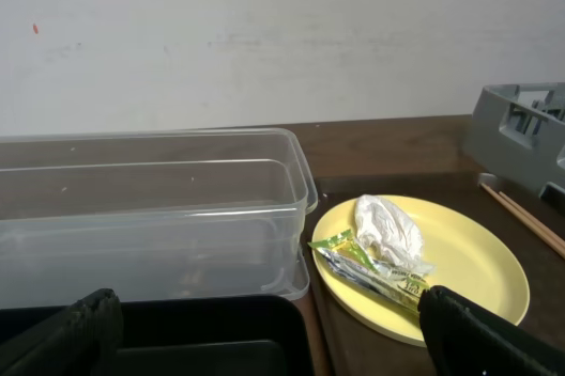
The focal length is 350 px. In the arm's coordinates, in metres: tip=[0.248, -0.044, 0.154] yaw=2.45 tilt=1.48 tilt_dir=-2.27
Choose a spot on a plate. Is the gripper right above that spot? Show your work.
Plate: pixel (478, 269)
Spot straight below the gripper: below the picture
Offset right in the picture ~ 0.203 m
Offset up in the picture ~ 0.169 m
Picture right, in the arm's axes = (cos(yaw), sin(yaw)) = (cos(2.45), sin(2.45)) = (-0.770, 0.638)
Picture up, in the arm's axes = (-sin(yaw), cos(yaw)) = (-0.638, -0.770)
Move = offset right * picture right + offset up * picture up = 0.203 * (-0.770, 0.638) + 0.169 * (-0.638, -0.770) = (-0.264, -0.001) m
Goal = tip + move = (0.248, -0.044) + (-0.264, -0.001) = (-0.016, -0.045) m
Distance to move = sqrt((-0.264)**2 + (-0.001)**2) = 0.264 m
Lined up (within 0.02 m)? 0.264 >= 0.02, so no
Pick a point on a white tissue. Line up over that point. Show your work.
White tissue: pixel (388, 233)
Spot straight below the gripper: below the picture
Offset right in the picture ~ 0.122 m
Offset up in the picture ~ 0.197 m
Picture right, in the arm's axes = (cos(yaw), sin(yaw)) = (cos(2.45), sin(2.45)) = (-0.770, 0.638)
Picture up, in the arm's axes = (-sin(yaw), cos(yaw)) = (-0.638, -0.770)
Move = offset right * picture right + offset up * picture up = 0.122 * (-0.770, 0.638) + 0.197 * (-0.638, -0.770) = (-0.220, -0.074) m
Goal = tip + move = (0.248, -0.044) + (-0.220, -0.074) = (0.028, -0.118) m
Distance to move = sqrt((-0.220)**2 + (-0.074)**2) = 0.232 m
Lined up already (within 0.02 m)? 0.232 >= 0.02, so no
